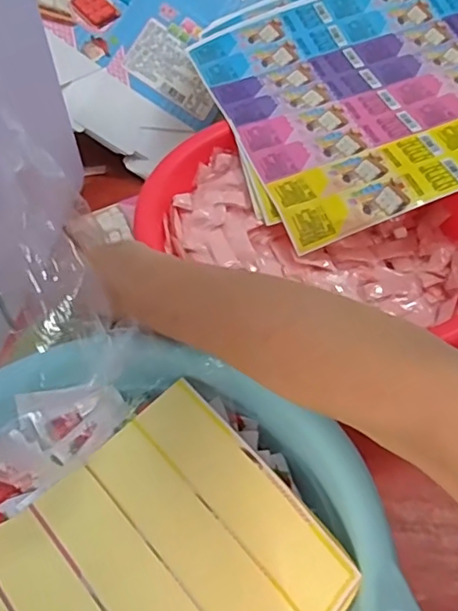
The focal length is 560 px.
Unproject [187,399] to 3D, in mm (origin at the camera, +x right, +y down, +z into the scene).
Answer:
(-28, 64, 396)

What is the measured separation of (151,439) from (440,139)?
1.267ft

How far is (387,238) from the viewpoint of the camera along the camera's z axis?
1.794 feet

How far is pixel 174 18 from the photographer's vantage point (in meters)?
0.70

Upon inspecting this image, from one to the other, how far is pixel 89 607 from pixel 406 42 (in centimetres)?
61.4

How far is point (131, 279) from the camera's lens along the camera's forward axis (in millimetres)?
371

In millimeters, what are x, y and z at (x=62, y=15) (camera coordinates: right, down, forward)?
(-195, -341, 654)

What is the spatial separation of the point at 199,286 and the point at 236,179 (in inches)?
9.06

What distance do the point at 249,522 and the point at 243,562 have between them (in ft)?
0.07

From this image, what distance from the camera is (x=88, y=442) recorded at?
1.283 ft

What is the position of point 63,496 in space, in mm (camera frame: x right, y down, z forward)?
(-106, 121, 371)

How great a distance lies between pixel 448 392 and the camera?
23.9 centimetres

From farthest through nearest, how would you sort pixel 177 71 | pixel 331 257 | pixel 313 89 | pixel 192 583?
pixel 177 71 → pixel 313 89 → pixel 331 257 → pixel 192 583

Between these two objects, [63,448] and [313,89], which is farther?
[313,89]

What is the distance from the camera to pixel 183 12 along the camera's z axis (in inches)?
27.59

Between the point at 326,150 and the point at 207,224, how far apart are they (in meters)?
0.14

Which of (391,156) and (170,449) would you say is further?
(391,156)

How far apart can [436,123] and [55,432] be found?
446 mm

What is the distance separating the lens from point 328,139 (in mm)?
544

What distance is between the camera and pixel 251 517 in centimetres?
35.2

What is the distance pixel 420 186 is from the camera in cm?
49.8

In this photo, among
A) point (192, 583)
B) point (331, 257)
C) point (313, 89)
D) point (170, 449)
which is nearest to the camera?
point (192, 583)

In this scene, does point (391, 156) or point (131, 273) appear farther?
point (391, 156)
